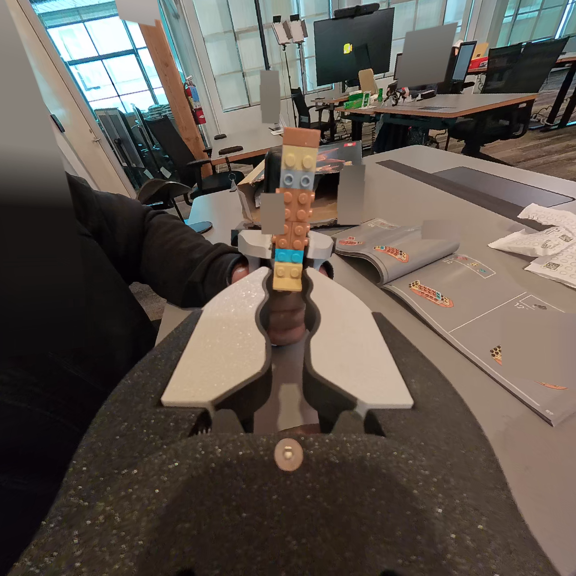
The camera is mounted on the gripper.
Estimate how far from the lens pixel x=147, y=173 is.
[A] 3.46 m
[B] 7.01 m
[C] 1.71 m
Answer:
[C] 1.71 m
Estimate how far from the lens pixel x=49, y=57 is.
[A] 5.65 m
[B] 2.74 m
Answer:
[B] 2.74 m
Estimate how far from the lens pixel x=481, y=238 is.
[A] 0.18 m
[B] 0.37 m
Answer:
[B] 0.37 m
Estimate how far from the lens pixel x=146, y=347 is.
[A] 0.31 m
[B] 0.60 m
Answer:
[A] 0.31 m
Estimate how far from the lens pixel x=103, y=244 is.
[A] 0.32 m
[B] 0.55 m
Answer:
[A] 0.32 m
Estimate how far from the lens pixel x=333, y=72 is.
[A] 19.49 m
[B] 9.47 m
[C] 4.60 m
Answer:
[C] 4.60 m
